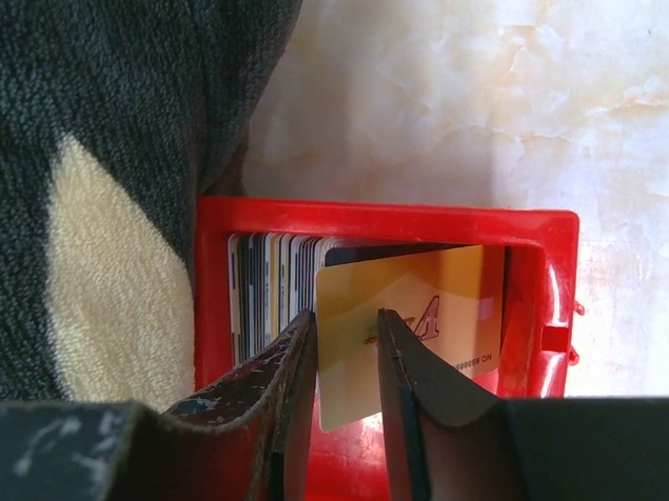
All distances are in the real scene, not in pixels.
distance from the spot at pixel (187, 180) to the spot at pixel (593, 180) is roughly 6 inches
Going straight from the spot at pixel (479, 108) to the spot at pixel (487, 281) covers 3 inches.
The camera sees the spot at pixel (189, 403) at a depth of 3 inches.
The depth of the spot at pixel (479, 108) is 8 inches.
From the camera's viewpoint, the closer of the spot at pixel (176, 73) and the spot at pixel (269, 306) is the spot at pixel (176, 73).
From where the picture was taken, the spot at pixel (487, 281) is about 6 inches away.
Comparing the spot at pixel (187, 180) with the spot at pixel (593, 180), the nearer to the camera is the spot at pixel (187, 180).
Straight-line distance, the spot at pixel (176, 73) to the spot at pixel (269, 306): 3 inches.
